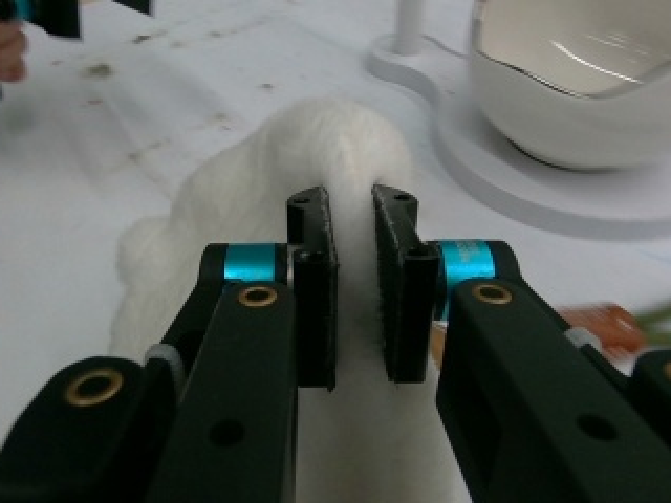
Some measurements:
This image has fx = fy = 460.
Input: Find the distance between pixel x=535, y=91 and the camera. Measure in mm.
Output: 212 millimeters
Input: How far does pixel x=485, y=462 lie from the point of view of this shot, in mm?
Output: 70 millimeters
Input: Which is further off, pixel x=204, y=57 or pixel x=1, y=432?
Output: Pixel x=204, y=57
